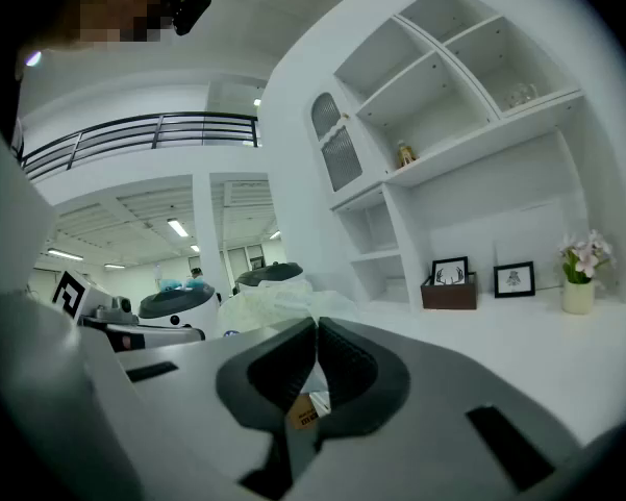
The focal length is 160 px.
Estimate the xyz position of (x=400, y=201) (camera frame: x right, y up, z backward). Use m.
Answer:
(0.331, 0.185, -0.530)

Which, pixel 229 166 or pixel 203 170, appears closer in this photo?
pixel 203 170

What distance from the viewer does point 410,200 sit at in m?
0.597

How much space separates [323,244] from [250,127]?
255.1cm

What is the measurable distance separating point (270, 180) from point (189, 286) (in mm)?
1665

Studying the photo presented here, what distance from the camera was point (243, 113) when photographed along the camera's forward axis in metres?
2.097

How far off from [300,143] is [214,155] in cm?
129.8

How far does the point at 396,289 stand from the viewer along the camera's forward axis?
2.514ft

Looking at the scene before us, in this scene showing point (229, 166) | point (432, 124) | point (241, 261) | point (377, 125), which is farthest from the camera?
point (241, 261)

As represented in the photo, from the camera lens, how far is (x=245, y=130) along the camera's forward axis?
7.089 feet

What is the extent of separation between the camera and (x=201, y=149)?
1.616 metres

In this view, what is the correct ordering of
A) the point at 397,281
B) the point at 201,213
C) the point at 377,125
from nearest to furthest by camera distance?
the point at 377,125 < the point at 397,281 < the point at 201,213

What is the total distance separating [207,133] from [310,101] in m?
2.343

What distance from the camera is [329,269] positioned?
126.6cm

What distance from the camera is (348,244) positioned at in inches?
28.43

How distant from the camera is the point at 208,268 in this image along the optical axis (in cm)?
154.5

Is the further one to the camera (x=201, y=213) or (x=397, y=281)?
(x=201, y=213)

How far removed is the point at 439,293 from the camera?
46.1 cm

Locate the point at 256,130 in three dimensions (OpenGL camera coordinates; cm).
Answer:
(-100.2, 206.5, -225.4)

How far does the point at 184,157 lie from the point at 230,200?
4.121 feet

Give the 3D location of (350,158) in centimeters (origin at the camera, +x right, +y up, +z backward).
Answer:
(14.9, 36.9, -56.6)

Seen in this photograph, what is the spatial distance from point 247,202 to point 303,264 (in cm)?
230.2

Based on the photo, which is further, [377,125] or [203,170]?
[203,170]
